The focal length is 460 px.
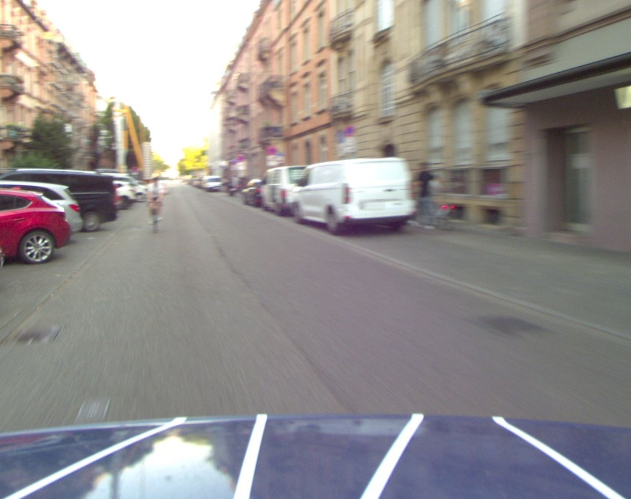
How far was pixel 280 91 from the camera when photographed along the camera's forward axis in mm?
31081

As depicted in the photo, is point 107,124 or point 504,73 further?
point 107,124

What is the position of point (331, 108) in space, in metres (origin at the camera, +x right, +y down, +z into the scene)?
(0.69, -6.74, 21.40)

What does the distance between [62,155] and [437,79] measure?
2942cm

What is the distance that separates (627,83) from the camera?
7.78 metres

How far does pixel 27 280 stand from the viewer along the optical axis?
25.2ft

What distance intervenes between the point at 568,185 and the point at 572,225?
844 millimetres

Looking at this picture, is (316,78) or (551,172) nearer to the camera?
(551,172)

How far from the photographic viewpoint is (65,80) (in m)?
44.9

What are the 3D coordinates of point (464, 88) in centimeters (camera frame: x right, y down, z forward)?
(388, -430, 1227)

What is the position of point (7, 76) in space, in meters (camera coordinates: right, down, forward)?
(-21.53, -11.93, 28.54)

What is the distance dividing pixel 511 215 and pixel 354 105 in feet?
33.3

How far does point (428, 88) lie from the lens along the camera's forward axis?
1366 cm

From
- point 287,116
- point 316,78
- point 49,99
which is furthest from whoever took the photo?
point 49,99

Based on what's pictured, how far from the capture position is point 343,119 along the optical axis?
68.0ft

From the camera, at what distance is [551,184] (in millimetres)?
10449

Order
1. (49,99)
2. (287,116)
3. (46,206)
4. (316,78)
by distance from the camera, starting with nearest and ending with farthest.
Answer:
(46,206), (316,78), (287,116), (49,99)

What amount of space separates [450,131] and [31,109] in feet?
122

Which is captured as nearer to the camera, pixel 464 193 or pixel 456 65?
pixel 456 65

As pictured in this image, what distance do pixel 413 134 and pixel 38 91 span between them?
37.8m

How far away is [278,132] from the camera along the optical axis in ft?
105

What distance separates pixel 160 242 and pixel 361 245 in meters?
5.49

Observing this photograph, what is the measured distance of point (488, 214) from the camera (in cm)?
1257
